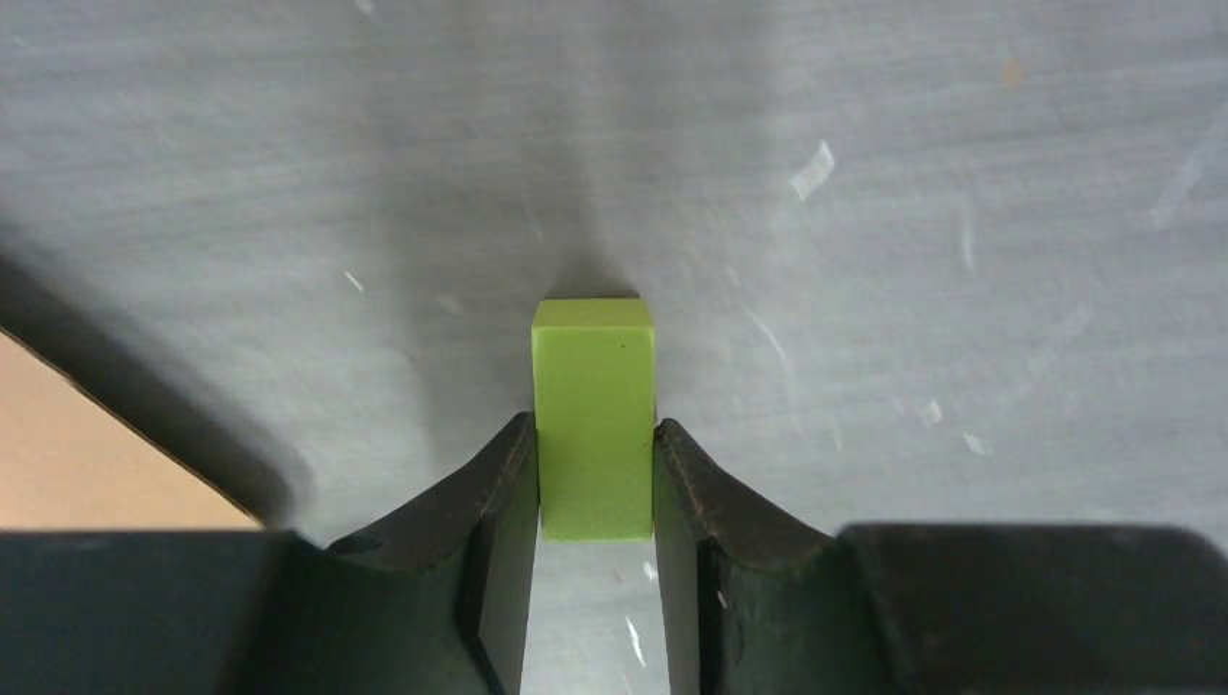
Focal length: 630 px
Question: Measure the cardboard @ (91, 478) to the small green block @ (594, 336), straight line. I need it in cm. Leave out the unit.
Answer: 12.5

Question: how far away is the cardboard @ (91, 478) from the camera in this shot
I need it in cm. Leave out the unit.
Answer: 14.6

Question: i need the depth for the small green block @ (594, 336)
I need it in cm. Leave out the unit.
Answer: 12.6

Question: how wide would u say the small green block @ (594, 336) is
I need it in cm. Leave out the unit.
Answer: 2.5

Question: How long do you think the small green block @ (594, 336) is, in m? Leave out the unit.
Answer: 0.053

